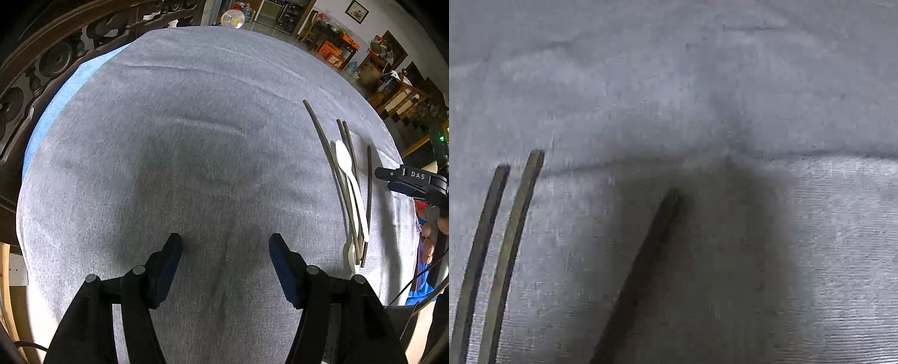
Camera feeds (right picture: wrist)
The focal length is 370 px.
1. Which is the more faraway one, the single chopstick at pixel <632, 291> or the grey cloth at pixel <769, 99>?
The grey cloth
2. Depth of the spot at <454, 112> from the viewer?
Around 8.2 inches
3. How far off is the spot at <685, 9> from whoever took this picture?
Around 9.5 inches
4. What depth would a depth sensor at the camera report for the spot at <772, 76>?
Around 7.9 inches
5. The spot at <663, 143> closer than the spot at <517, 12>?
Yes
